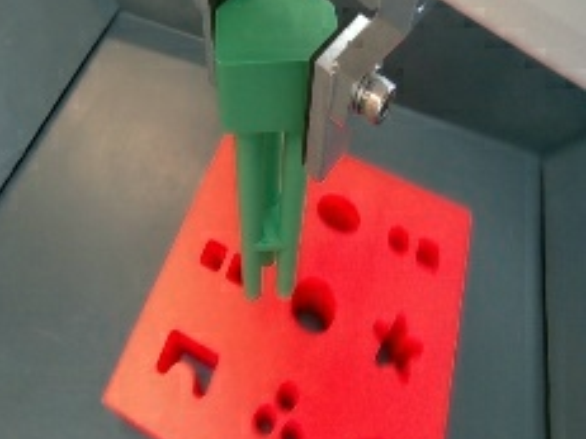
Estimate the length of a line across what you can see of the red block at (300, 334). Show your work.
Actual size ≈ 23.8 cm
Opposite edges: (143, 311), (451, 356)
Apparent size = √((451 - 143)² + (356 - 311)²) = 311 px
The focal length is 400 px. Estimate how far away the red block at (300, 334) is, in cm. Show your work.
Distance = focal length × actual size / apparent size = 400 × 23.8 / 311 = 30.6 cm
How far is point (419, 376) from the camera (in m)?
0.290
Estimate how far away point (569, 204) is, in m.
0.374
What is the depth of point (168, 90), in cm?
47.6
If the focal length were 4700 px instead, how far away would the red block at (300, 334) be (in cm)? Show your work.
Distance = focal length × actual size / apparent size = 4700 × 23.8 / 311 = 359.7 cm
